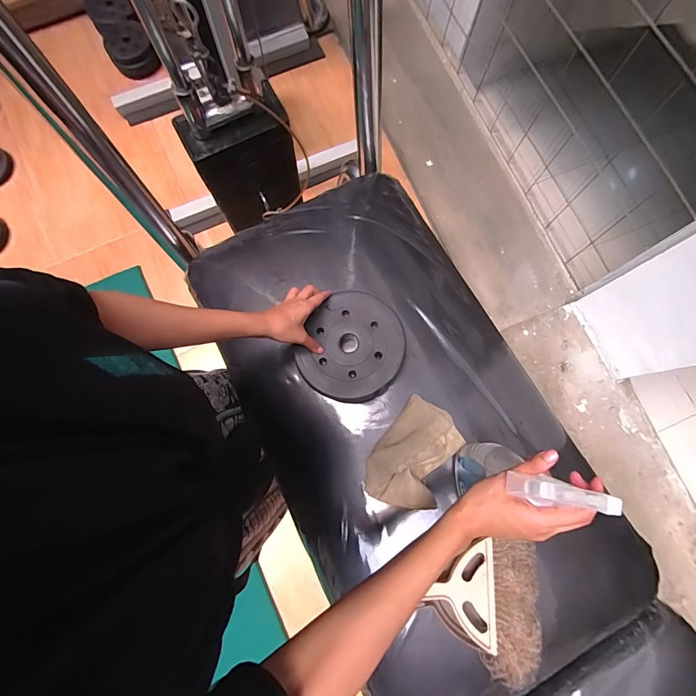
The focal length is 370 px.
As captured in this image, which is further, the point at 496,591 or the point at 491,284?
the point at 491,284

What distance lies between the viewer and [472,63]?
1373 mm

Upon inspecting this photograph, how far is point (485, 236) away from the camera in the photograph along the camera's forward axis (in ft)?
4.30

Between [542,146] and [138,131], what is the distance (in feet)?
5.78

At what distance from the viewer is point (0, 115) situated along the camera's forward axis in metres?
1.38

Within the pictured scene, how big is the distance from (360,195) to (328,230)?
10.4 cm

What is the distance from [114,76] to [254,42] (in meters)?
0.55

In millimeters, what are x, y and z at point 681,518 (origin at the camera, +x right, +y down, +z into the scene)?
(986, 505, 1092)

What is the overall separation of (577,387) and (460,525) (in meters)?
1.01

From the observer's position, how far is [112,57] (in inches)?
53.66

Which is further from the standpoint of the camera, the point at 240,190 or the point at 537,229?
the point at 537,229

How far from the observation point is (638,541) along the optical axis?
1.736 ft

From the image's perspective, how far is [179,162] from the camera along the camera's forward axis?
1421 mm

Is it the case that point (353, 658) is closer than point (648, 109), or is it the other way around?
point (353, 658)

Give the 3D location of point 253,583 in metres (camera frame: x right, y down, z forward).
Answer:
(-0.260, 0.649, 1.017)

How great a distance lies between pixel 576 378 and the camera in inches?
45.99

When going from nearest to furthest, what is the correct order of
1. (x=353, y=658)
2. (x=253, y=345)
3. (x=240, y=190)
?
1. (x=353, y=658)
2. (x=253, y=345)
3. (x=240, y=190)

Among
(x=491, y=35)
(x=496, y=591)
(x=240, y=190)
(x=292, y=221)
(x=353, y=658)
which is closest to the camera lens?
(x=353, y=658)

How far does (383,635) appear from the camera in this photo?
1.031 ft

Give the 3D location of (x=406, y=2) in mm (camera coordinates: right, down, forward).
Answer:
(215, -1270, 1357)

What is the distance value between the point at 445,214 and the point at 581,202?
953 mm

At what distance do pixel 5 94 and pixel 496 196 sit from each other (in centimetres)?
181.7

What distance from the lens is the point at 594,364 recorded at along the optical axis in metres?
1.18
